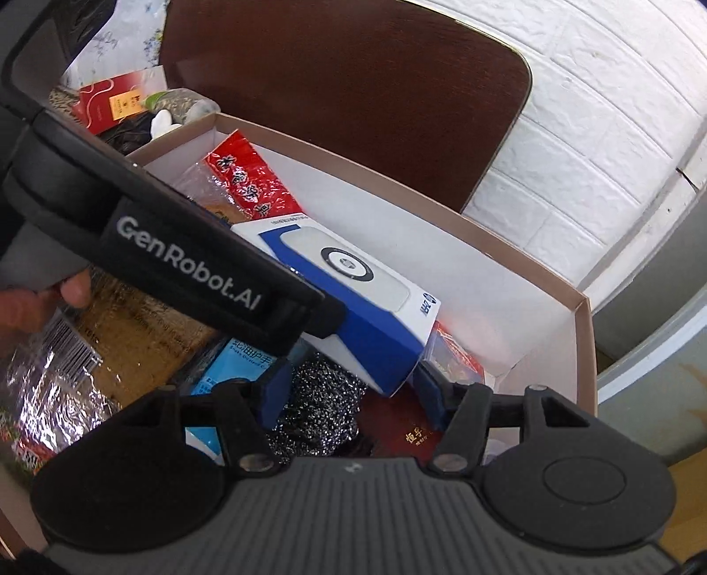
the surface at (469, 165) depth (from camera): 0.304 metres.
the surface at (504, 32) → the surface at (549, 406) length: 0.346 metres.
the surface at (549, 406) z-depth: 0.079 metres.
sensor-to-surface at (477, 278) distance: 0.213 metres.
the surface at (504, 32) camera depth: 0.233 metres.
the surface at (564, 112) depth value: 0.261 metres.
